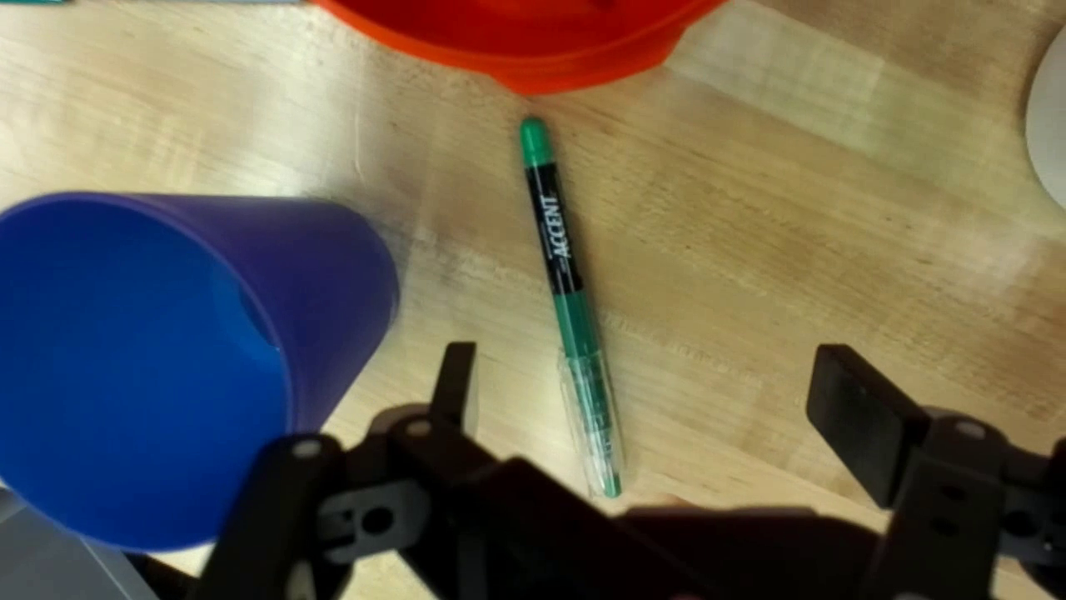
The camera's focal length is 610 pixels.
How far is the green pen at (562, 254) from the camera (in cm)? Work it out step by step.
True size ≈ 13.0 cm
Endpoints: (538, 117), (605, 495)
Size in the image = √((605 − 538)² + (495 − 117)²) = 384 px
Distance = focal length × true size ÷ size in the image = 610 × 13.0 ÷ 384 = 20.7 cm
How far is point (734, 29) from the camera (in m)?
0.185
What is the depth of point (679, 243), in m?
0.202
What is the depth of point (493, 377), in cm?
22.2
